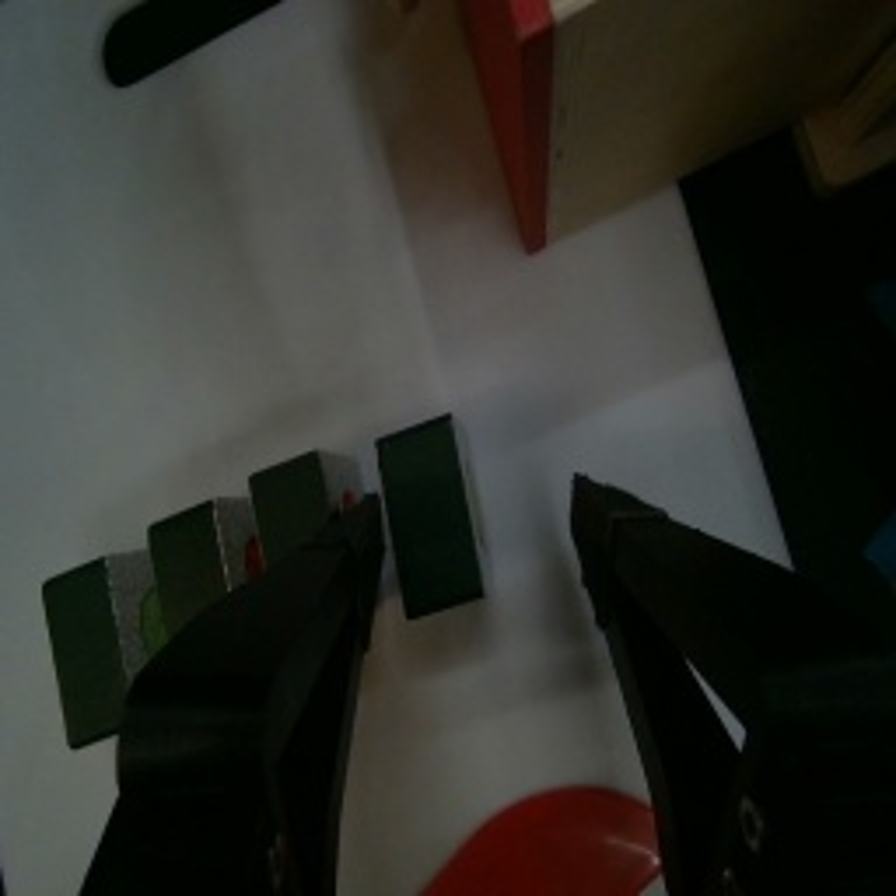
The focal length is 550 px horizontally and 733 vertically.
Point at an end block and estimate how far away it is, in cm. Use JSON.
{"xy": [428, 519], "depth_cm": 12.9}
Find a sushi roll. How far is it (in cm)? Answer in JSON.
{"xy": [211, 561], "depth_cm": 13.6}
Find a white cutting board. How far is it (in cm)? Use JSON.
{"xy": [211, 316], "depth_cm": 18.7}
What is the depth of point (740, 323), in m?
0.166
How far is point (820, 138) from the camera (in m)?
0.160
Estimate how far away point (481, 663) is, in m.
0.173
